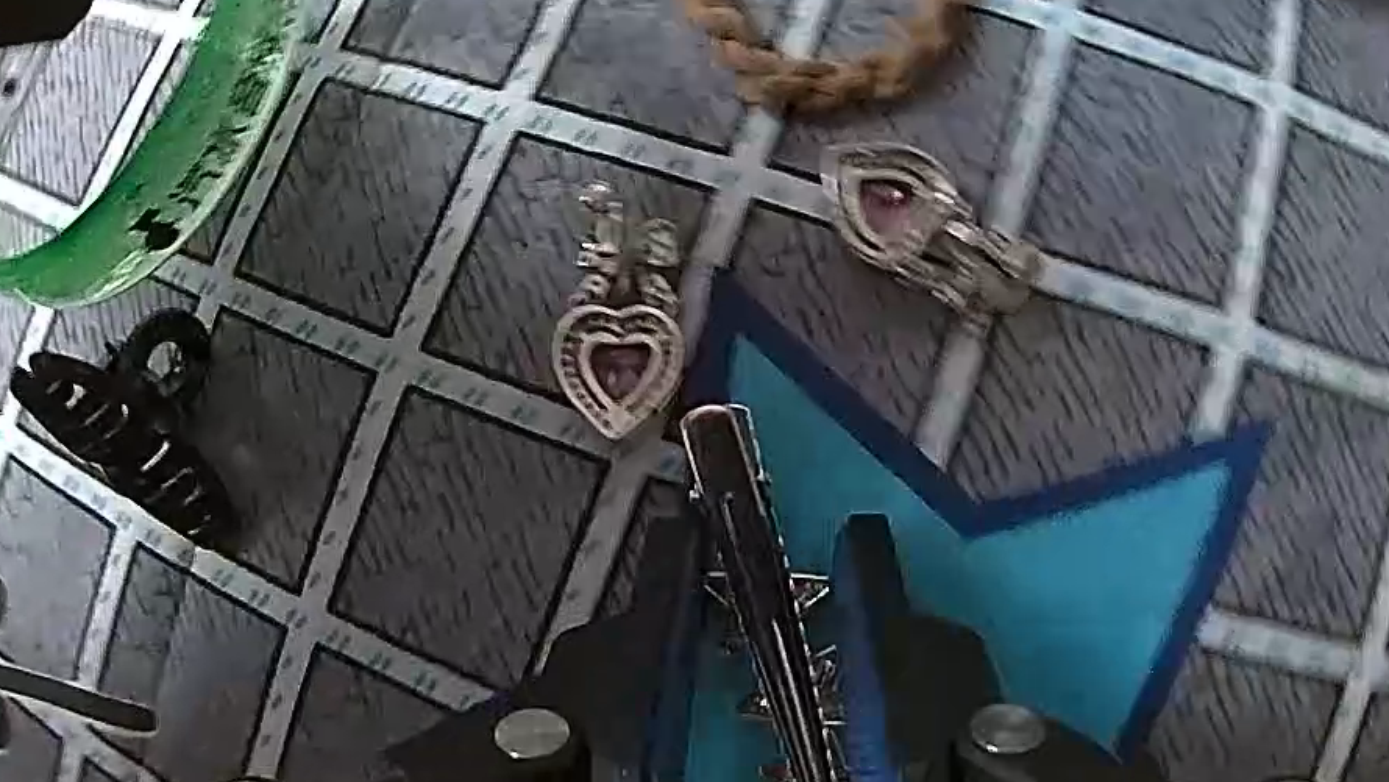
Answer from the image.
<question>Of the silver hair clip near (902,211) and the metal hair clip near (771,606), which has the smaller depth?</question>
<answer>Looks like the metal hair clip.</answer>
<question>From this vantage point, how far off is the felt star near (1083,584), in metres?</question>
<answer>Around 0.127 metres.</answer>
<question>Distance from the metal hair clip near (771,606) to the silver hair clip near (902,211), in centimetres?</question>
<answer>6.0 centimetres</answer>
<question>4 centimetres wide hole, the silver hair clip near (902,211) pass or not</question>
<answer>yes</answer>
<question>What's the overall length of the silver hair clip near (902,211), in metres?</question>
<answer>It's about 0.036 metres long.</answer>
